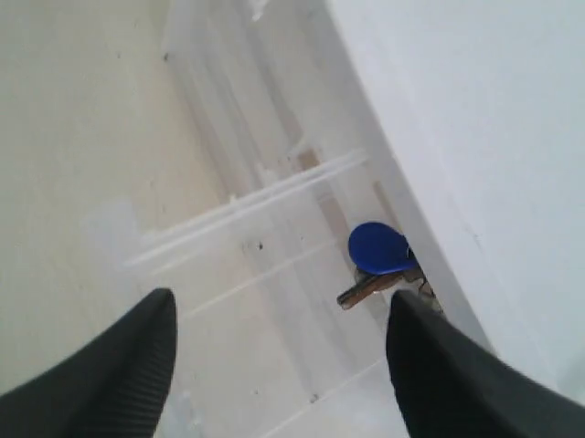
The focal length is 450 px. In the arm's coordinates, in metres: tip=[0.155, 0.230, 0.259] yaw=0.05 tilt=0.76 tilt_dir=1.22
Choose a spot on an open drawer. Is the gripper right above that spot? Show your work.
Open drawer: at (246, 205)
Where the gripper would land: (165, 341)
Gap right in the picture ≈ 0.059 m
Gap up in the picture ≈ 0.119 m
Picture right, in the arm's axes = (cos(yaw), sin(yaw)) = (cos(0.05), sin(0.05)) = (0.999, 0.050)
Picture up, in the arm's axes = (-sin(yaw), cos(yaw)) = (-0.050, 0.999)
Move = gap right × picture right + gap up × picture up = 0.059 × (0.999, 0.050) + 0.119 × (-0.050, 0.999) = (0.053, 0.122) m
Target = tip + move = (0.155, 0.230) + (0.053, 0.122) = (0.208, 0.352) m
Length of the move = √(0.053² + 0.122²) = 0.133 m
Lined up (within 0.02 m)? 0.133 ≥ 0.02, so no
